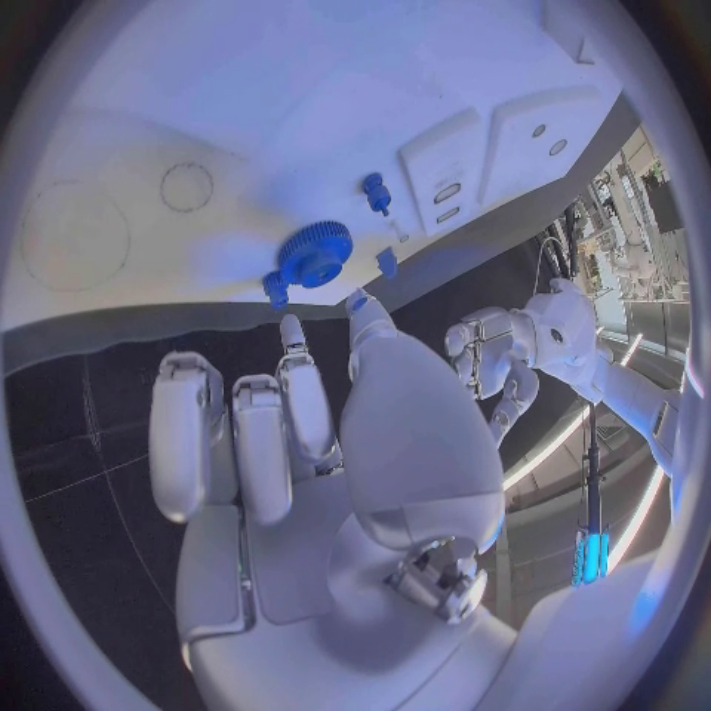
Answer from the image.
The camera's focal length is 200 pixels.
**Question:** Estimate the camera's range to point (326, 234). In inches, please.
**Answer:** 5.0 inches

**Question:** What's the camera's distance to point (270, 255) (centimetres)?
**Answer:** 13.4 centimetres

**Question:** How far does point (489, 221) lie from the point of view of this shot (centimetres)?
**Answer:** 22.5 centimetres

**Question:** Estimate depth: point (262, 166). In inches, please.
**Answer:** 2.7 inches

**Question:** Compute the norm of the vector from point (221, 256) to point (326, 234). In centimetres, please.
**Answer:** 7.1 centimetres

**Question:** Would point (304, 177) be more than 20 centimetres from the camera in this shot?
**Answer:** no

